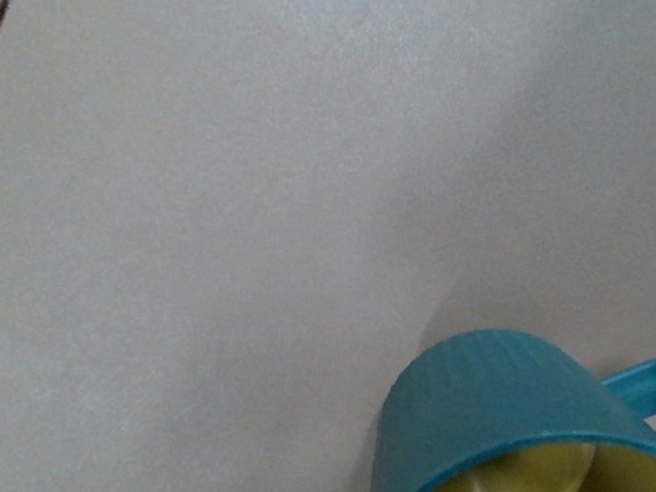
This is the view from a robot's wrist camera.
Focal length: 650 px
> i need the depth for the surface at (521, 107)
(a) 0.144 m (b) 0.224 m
(b) 0.224 m
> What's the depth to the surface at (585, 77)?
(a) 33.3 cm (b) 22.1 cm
(b) 22.1 cm
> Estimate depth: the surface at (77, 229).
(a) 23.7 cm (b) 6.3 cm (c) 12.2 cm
(a) 23.7 cm
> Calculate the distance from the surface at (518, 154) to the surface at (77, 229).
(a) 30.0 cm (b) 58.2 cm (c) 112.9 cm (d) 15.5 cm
(d) 15.5 cm
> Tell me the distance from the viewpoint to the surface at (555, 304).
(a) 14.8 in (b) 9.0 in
(b) 9.0 in
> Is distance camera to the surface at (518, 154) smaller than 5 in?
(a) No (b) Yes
(a) No
